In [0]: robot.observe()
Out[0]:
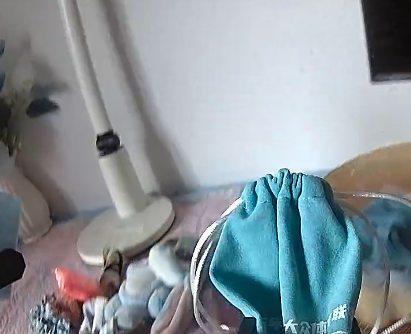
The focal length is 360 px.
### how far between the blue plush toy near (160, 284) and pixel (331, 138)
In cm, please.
about 32.7 cm

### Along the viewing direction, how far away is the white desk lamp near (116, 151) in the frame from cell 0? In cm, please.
about 52.0 cm

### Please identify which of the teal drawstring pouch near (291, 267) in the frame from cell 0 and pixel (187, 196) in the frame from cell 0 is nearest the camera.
the teal drawstring pouch near (291, 267) in the frame from cell 0

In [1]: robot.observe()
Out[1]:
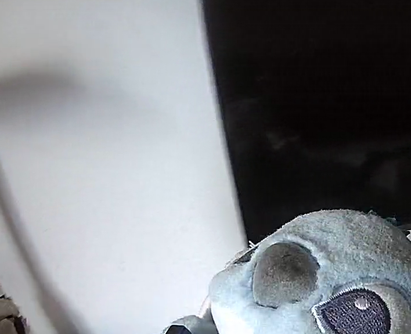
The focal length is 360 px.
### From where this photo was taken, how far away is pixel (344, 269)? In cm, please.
about 8.4 cm

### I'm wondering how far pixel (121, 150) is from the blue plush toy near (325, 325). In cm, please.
about 37.8 cm

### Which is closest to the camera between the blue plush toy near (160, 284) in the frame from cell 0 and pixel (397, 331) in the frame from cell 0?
pixel (397, 331) in the frame from cell 0

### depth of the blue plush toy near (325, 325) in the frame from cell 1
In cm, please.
about 7.7 cm

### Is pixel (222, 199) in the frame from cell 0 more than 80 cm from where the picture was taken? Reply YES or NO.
NO

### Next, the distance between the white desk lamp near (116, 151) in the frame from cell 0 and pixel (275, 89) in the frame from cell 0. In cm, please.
about 24.3 cm

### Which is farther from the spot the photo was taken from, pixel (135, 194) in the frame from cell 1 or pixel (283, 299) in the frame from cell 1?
pixel (135, 194) in the frame from cell 1

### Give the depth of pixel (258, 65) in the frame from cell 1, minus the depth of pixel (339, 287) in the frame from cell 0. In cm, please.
19.6 cm

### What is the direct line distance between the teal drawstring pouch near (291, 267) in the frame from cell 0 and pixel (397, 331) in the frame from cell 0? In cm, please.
about 18.0 cm

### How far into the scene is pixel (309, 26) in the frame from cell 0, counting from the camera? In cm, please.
about 44.2 cm

